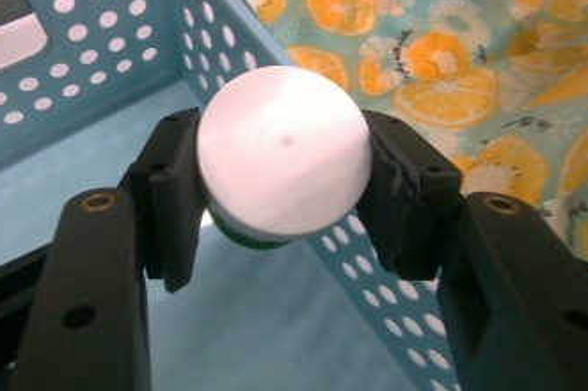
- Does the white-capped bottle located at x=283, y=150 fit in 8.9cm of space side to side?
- Yep
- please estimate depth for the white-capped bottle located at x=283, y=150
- Approximately 8.0cm.
